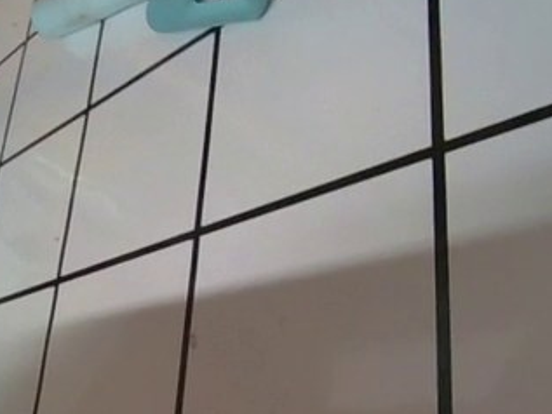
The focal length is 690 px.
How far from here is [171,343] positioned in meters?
0.253

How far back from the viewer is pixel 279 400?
209 millimetres

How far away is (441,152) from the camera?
0.681 feet

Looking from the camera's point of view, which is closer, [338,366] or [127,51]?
[338,366]

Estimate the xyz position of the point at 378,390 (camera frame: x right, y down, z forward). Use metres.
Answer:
(0.028, 0.050, 0.189)

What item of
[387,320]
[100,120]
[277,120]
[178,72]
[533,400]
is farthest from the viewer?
[100,120]

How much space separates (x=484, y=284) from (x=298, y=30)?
133 millimetres

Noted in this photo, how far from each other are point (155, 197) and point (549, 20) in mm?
162

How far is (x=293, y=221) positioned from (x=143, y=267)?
80 mm

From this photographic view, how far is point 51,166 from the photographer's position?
0.379 metres

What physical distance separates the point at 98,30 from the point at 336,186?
22.8 centimetres

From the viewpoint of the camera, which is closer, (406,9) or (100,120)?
(406,9)

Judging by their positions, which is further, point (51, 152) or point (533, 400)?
point (51, 152)

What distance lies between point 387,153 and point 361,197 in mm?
15

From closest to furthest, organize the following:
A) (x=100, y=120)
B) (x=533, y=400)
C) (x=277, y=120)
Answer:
(x=533, y=400) → (x=277, y=120) → (x=100, y=120)

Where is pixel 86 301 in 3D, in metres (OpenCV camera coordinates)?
(-0.086, 0.043, 0.302)

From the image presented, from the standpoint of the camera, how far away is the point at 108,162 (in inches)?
13.18

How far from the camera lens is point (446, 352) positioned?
181mm

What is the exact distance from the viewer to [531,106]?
19.5cm

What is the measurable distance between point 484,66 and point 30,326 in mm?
238

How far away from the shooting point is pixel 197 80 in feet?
1.010

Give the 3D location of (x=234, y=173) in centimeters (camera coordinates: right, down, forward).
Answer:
(-1.7, -1.3, 26.7)

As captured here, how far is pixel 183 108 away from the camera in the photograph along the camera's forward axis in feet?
1.008
